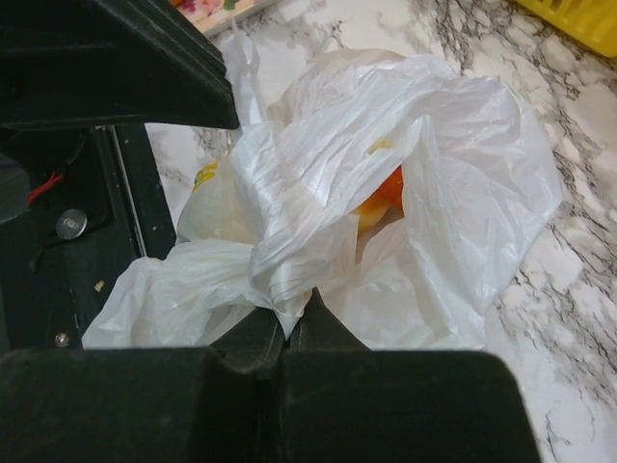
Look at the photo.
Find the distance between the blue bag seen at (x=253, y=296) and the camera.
I can't tell, because I don't see any blue bag.
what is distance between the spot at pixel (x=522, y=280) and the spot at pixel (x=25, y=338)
Approximately 15.5 in.
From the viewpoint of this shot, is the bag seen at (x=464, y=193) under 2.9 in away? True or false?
False
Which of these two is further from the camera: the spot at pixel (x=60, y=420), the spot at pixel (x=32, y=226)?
The spot at pixel (x=32, y=226) is the more distant one.
